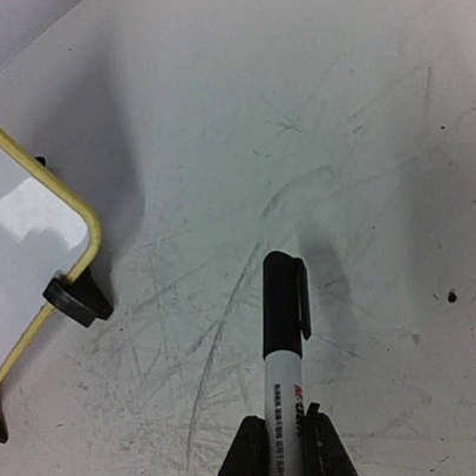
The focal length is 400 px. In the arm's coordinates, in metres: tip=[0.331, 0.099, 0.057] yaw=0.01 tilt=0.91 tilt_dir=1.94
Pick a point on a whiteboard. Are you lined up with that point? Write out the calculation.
Whiteboard: at (1, 228)
Where the gripper would land if lowered straight down: (291, 432)
Error right in the picture ~ -0.154 m
Error up in the picture ~ 0.079 m
Picture right, in the arm's axes = (cos(yaw), sin(yaw)) = (cos(0.01), sin(0.01)) = (1.000, 0.010)
Picture up, in the arm's axes = (-sin(yaw), cos(yaw)) = (-0.010, 1.000)
Move = error right * picture right + error up * picture up = -0.154 * (1.000, 0.010) + 0.079 * (-0.010, 1.000) = (-0.155, 0.077) m
Target = tip + move = (0.331, 0.099) + (-0.155, 0.077) = (0.176, 0.176) m
Distance to move = sqrt((-0.155)**2 + 0.077**2) = 0.173 m
Lined up (within 0.02 m)? 0.173 >= 0.02, so no
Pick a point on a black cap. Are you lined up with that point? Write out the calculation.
Black cap: at (285, 274)
Where the gripper would land if lowered straight down: (291, 432)
Error right in the picture ~ -0.009 m
Error up in the picture ~ 0.047 m
Picture right, in the arm's axes = (cos(yaw), sin(yaw)) = (cos(0.01), sin(0.01)) = (1.000, 0.010)
Picture up, in the arm's axes = (-sin(yaw), cos(yaw)) = (-0.010, 1.000)
Move = error right * picture right + error up * picture up = -0.009 * (1.000, 0.010) + 0.047 * (-0.010, 1.000) = (-0.009, 0.047) m
Target = tip + move = (0.331, 0.099) + (-0.009, 0.047) = (0.322, 0.146) m
Distance to move = sqrt((-0.009)**2 + 0.047**2) = 0.048 m
Lined up (within 0.02 m)? 0.048 >= 0.02, so no
